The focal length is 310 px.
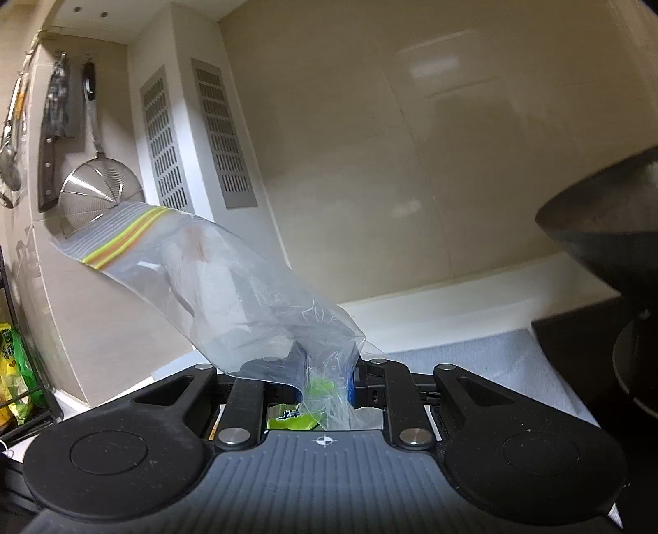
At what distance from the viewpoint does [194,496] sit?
38 millimetres

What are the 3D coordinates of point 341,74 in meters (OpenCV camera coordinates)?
(0.014, -0.326, 0.416)

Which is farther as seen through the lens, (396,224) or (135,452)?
(396,224)

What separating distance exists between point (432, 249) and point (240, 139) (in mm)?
370

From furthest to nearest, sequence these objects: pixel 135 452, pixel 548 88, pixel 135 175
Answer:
pixel 135 175, pixel 548 88, pixel 135 452

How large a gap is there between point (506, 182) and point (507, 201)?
0.028 m

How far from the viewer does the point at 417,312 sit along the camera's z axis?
1.417ft

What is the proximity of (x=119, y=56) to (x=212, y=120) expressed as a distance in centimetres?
32.3

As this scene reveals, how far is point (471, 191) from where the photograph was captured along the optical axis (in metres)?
0.389

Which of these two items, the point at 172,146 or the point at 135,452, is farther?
the point at 172,146

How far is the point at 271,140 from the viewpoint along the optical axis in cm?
48.1

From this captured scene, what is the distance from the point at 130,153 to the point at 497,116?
595 millimetres

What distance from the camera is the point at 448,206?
405 mm

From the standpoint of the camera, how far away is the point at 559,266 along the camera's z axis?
0.352 m

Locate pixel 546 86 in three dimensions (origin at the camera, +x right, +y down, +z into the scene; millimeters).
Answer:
(318, -286, 307)

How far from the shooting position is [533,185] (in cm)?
35.3

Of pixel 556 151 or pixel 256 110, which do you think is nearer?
pixel 556 151

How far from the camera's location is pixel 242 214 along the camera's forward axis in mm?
457

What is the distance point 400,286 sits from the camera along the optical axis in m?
0.449

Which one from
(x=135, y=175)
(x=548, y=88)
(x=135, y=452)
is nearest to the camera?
(x=135, y=452)

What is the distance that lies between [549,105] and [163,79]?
62.4 centimetres

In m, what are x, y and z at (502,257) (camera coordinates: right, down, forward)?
(0.241, -0.029, 0.388)

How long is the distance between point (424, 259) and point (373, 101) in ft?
0.830
